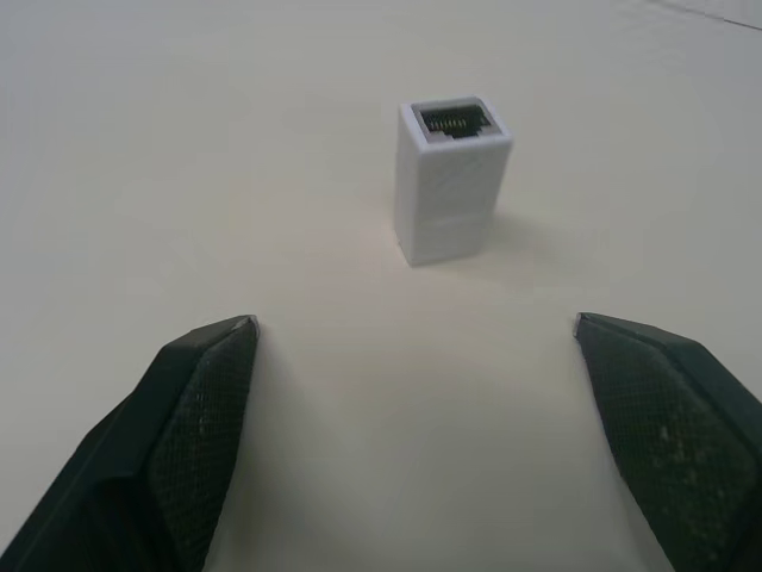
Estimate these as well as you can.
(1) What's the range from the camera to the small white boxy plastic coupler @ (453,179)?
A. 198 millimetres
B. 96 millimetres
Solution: B.
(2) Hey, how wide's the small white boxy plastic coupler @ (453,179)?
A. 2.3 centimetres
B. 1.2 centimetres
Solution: A.
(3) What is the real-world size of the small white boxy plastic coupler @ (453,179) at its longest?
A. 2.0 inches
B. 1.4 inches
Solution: B.
